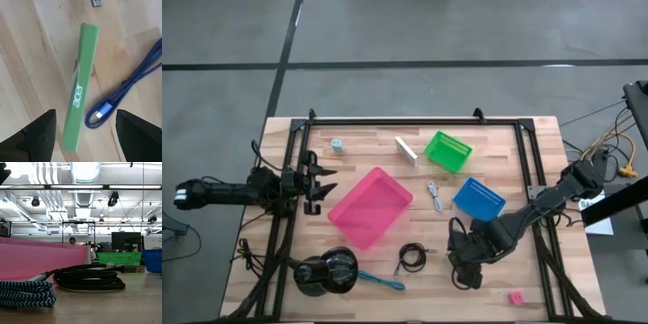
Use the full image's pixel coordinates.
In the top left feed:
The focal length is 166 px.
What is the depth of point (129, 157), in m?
0.088
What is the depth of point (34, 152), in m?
0.062
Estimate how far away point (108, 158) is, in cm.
24.6
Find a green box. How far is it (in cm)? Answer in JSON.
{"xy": [80, 88], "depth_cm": 13.9}
